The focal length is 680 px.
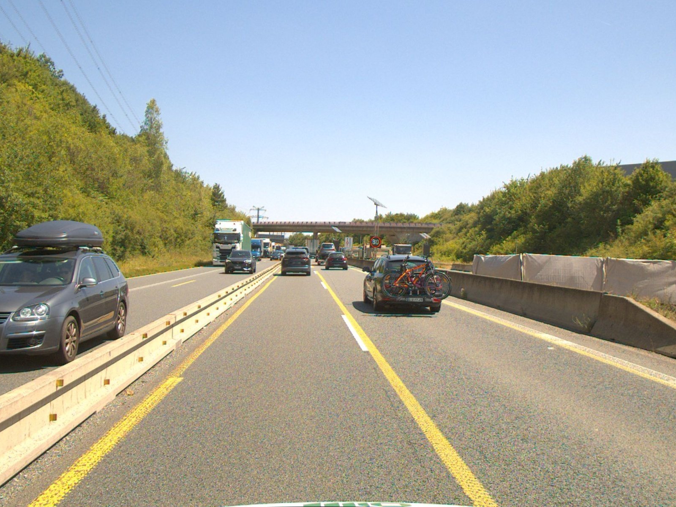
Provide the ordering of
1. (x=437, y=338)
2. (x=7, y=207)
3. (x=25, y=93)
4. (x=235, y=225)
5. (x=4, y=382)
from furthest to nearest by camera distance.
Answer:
(x=235, y=225), (x=25, y=93), (x=7, y=207), (x=437, y=338), (x=4, y=382)

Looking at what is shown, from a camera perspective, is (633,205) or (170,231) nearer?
(170,231)

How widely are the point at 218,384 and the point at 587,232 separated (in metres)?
76.4

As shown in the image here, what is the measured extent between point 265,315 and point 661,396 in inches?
393

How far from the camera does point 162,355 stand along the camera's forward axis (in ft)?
29.5

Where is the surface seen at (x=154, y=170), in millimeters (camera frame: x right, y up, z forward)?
(-21308, 9232, 78766)

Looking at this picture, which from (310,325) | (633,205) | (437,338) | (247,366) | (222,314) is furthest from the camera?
(633,205)

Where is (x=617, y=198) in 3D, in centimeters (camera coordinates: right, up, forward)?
(3163, 594, 7809)

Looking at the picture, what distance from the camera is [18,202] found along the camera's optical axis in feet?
94.7

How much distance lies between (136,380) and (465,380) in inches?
153

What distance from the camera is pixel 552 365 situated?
31.0 ft

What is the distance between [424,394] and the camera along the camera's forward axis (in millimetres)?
7570

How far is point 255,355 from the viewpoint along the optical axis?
391 inches

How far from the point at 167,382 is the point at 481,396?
3.55 m

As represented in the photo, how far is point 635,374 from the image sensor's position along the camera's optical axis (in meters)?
8.92

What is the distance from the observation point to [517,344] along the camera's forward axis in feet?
38.8

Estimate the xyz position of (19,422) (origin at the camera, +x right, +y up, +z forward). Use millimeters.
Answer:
(-2193, -1106, 4643)

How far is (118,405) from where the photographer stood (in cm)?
657

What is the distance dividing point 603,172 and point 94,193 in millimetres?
53904

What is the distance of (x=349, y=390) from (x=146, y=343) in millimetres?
2759

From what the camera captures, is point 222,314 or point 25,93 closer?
point 222,314

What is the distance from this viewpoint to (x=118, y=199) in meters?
50.8

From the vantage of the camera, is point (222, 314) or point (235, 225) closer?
point (222, 314)
